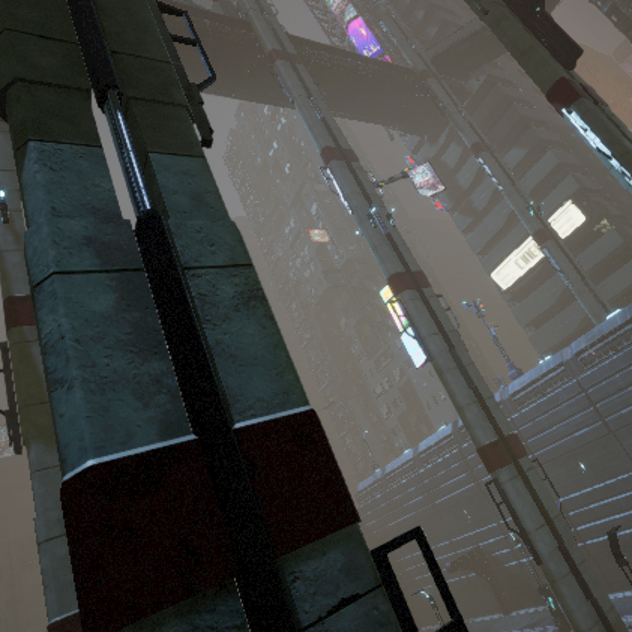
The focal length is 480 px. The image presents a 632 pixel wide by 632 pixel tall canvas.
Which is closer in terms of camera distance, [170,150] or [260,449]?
[260,449]

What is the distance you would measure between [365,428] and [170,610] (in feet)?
225

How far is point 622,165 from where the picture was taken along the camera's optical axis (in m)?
14.0

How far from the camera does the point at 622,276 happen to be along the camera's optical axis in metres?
36.4

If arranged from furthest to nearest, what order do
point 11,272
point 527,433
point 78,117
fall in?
1. point 527,433
2. point 11,272
3. point 78,117

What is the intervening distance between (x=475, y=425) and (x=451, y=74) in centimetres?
3746

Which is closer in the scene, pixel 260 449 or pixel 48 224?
pixel 260 449

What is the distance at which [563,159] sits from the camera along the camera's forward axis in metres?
40.5

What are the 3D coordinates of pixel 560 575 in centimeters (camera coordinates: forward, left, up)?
(1737, -927, -981)

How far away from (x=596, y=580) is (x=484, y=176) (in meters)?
39.5

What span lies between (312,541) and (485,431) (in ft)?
58.4

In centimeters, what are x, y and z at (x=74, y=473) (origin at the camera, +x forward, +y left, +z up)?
(369, 176, -116)

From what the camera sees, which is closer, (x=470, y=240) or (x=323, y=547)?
(x=323, y=547)

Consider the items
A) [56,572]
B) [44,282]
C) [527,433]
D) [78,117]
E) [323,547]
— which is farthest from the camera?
[527,433]

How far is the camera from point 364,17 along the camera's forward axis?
5910 cm

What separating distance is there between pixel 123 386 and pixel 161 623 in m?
1.76

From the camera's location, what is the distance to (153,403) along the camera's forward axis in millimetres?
4116

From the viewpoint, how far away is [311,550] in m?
3.93

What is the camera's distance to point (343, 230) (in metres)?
69.3

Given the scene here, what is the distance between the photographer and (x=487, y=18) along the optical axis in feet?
58.0

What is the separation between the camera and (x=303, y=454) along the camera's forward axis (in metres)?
4.35

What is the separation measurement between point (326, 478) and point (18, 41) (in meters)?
6.07

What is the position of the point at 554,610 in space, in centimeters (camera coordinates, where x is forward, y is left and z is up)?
(2635, -1371, -1684)
